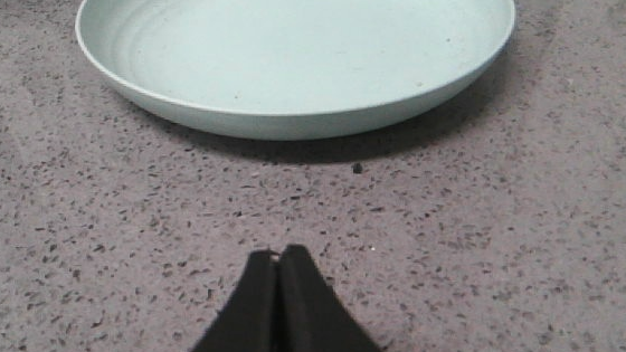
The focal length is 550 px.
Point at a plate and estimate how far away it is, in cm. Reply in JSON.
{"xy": [295, 30], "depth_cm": 28.7}
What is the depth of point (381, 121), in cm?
19.9
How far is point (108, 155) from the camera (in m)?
0.22
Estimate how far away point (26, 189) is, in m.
0.20
